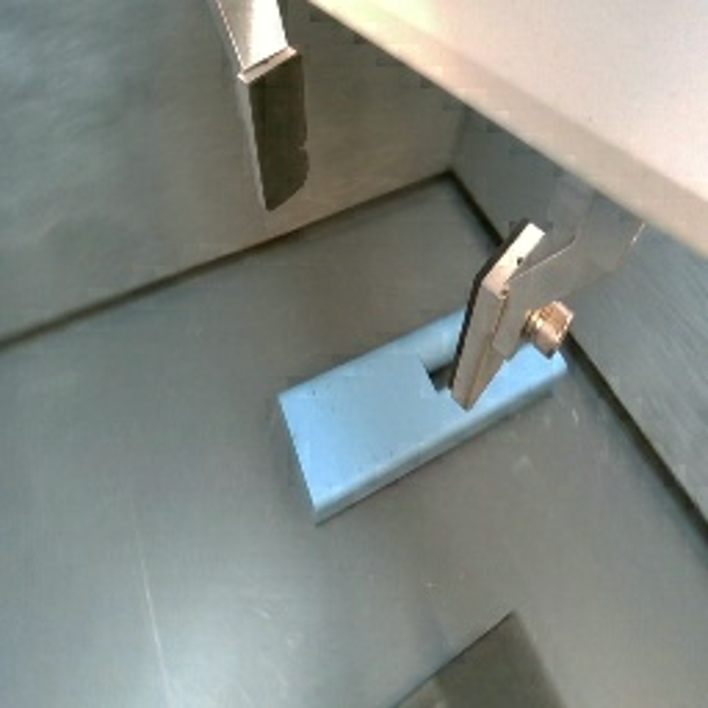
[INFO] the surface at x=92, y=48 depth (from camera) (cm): 23
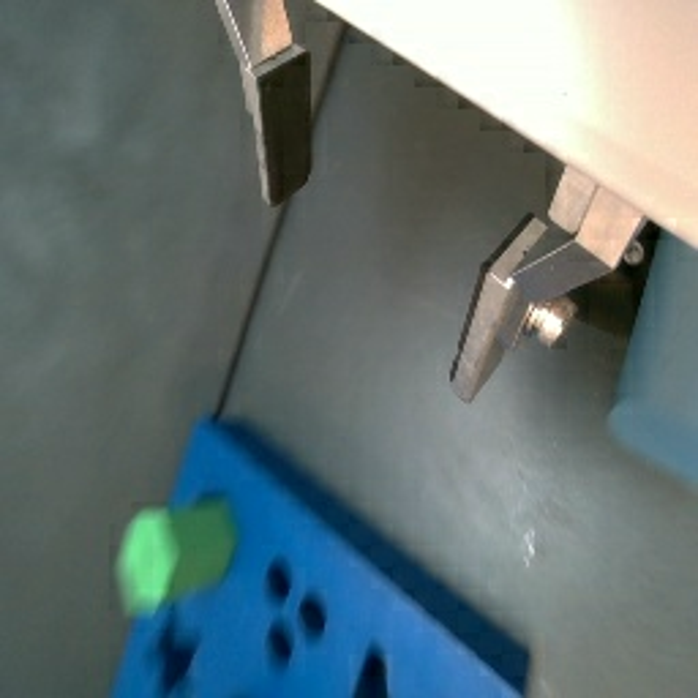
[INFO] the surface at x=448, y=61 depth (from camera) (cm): 8
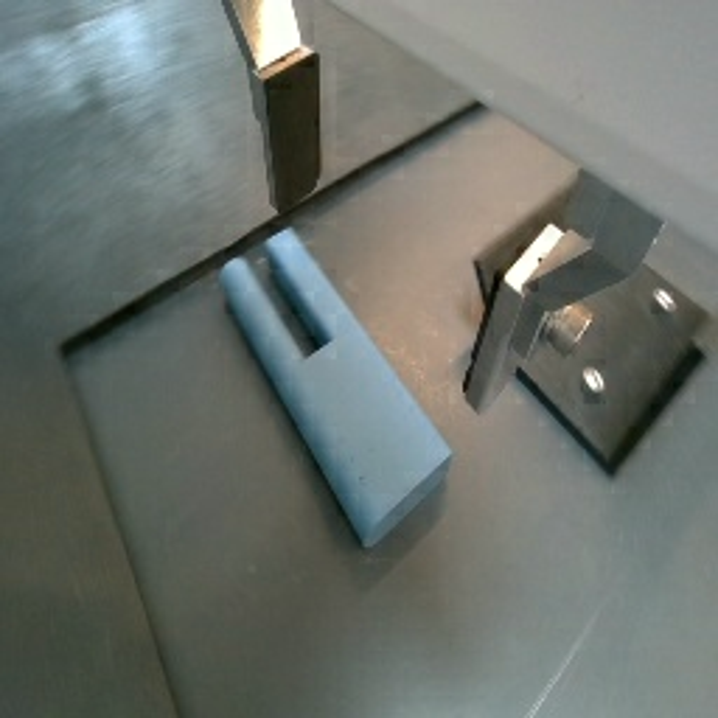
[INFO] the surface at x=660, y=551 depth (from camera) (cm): 20
